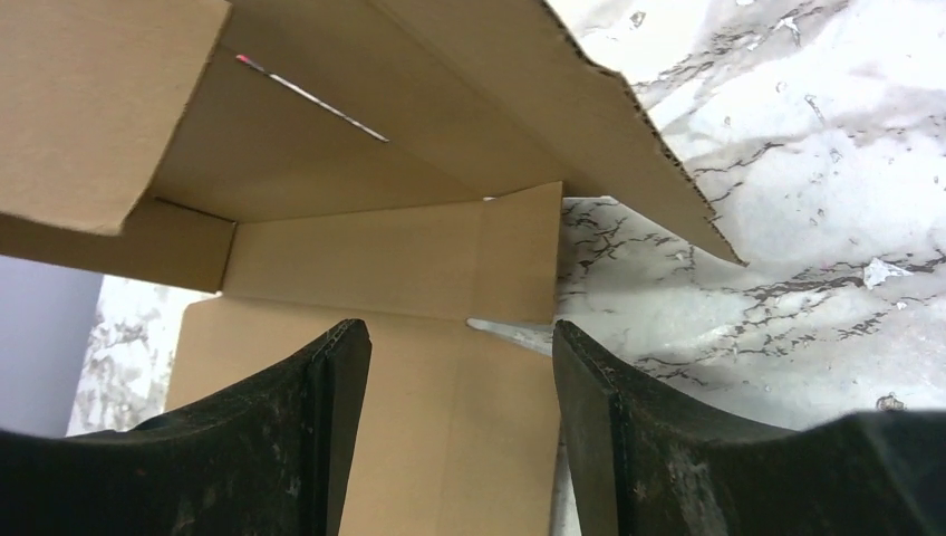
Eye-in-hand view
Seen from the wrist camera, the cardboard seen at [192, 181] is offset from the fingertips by 16 centimeters to the left.
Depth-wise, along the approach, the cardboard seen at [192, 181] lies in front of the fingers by 14 centimeters.
